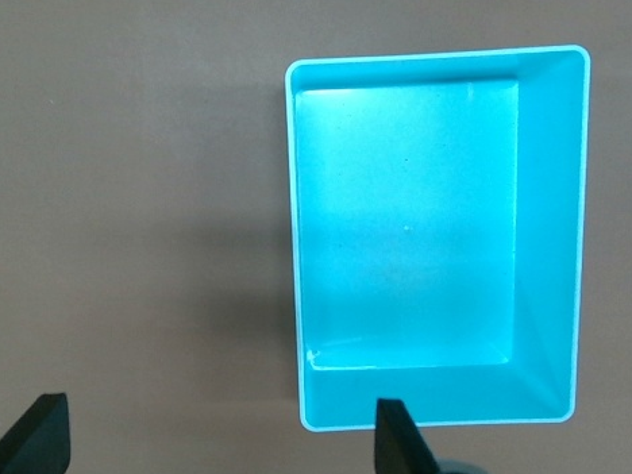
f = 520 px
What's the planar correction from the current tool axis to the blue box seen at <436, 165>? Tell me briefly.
Move 18.9 cm to the right and 7.3 cm up.
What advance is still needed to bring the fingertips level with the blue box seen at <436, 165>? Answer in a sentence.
Only counting the approach direction, the blue box seen at <436, 165> is forward of the fingertip plane by 36.7 cm.
